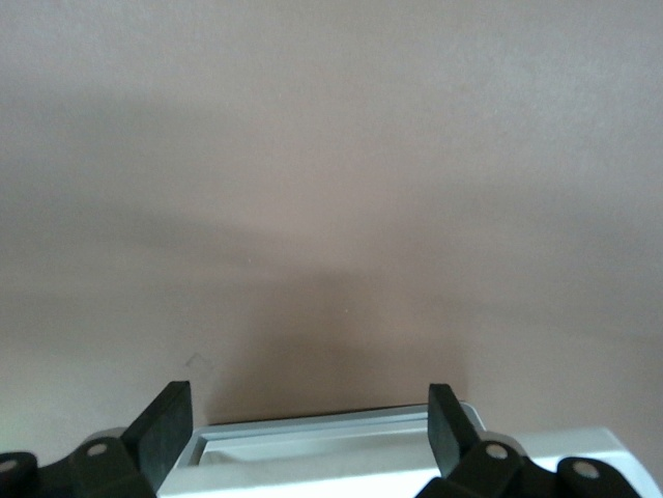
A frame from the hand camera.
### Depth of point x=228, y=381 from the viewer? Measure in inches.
15.4

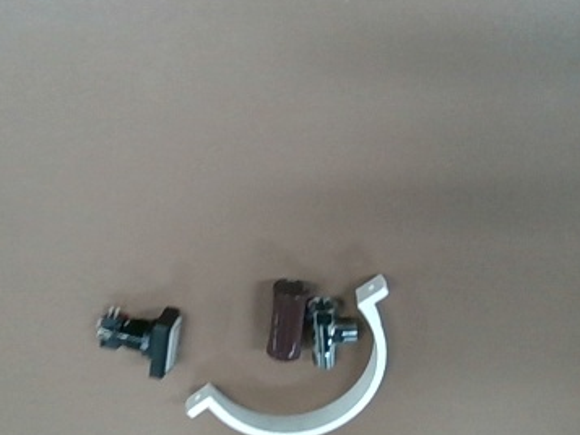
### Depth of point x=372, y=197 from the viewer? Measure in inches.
19.1

